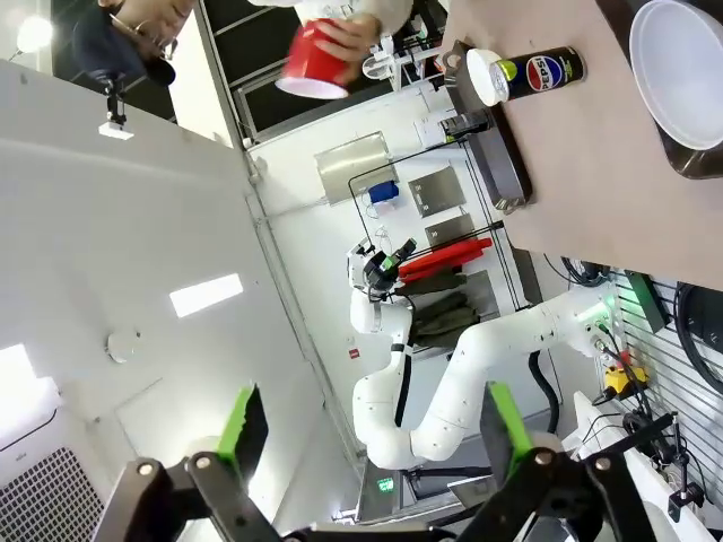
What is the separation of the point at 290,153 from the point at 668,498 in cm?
423.4

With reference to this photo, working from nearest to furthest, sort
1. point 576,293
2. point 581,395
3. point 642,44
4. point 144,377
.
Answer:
1. point 642,44
2. point 576,293
3. point 581,395
4. point 144,377

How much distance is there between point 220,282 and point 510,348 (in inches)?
99.58

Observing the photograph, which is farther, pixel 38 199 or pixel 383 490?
pixel 383 490

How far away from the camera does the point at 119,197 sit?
202.3 centimetres

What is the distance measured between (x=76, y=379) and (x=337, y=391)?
364.6 centimetres

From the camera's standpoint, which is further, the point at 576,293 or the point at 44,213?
the point at 44,213

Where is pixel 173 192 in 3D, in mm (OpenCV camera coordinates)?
(-1382, -622, 2646)

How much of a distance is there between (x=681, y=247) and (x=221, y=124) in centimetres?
397.7

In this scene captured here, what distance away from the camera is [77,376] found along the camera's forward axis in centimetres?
138.1

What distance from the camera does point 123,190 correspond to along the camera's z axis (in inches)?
81.58

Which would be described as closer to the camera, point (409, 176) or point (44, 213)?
point (44, 213)

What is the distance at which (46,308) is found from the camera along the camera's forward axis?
4.332ft

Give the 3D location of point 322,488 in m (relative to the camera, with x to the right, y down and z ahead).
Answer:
(-0.413, 1.906, 3.399)

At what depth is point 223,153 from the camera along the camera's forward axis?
370.5 cm

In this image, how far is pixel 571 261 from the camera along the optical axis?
3.182ft

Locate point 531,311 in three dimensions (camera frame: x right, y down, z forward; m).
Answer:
(0.403, 0.077, 0.952)

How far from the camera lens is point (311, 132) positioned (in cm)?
408.4

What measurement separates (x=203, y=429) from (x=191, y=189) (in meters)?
1.801

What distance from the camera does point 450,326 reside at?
182.12 inches

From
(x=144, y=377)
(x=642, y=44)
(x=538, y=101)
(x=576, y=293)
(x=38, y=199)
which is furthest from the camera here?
(x=144, y=377)

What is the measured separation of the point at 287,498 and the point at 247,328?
1.385 m

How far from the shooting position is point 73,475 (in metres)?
1.137
